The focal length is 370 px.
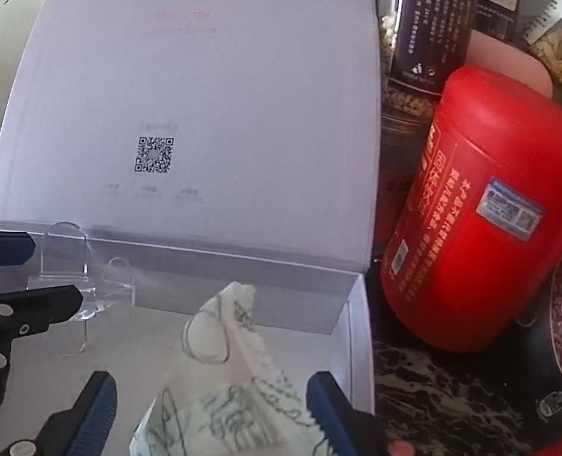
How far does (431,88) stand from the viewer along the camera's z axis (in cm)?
18.6

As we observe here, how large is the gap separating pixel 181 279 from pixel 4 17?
0.579 metres

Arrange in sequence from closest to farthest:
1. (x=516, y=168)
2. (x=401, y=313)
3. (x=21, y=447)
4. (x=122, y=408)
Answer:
1. (x=21, y=447)
2. (x=516, y=168)
3. (x=122, y=408)
4. (x=401, y=313)

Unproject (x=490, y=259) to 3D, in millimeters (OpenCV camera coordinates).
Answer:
(105, 11, 160)

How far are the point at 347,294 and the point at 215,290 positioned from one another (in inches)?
2.74

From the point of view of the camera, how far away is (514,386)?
195 mm

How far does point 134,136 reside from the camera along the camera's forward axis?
6.92 inches

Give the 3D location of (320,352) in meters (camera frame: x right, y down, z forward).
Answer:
(0.024, 0.070, 0.200)

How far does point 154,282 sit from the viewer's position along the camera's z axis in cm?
19.0

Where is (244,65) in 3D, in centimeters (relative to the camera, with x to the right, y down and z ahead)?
(-1.6, -8.7, 18.0)

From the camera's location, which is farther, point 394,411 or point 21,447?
point 394,411

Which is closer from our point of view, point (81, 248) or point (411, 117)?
point (81, 248)

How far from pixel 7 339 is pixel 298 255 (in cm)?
13.0

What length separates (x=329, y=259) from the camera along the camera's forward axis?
0.173 metres

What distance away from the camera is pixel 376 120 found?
0.585 feet

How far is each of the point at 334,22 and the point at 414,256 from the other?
0.139 m

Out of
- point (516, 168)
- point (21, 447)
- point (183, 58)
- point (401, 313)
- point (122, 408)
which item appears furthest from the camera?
point (401, 313)

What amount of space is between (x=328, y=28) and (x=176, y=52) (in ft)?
0.278

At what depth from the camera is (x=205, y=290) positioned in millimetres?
191

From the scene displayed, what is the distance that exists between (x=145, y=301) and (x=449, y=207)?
0.576 ft

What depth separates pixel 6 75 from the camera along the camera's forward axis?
473 mm

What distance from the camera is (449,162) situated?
0.162 meters
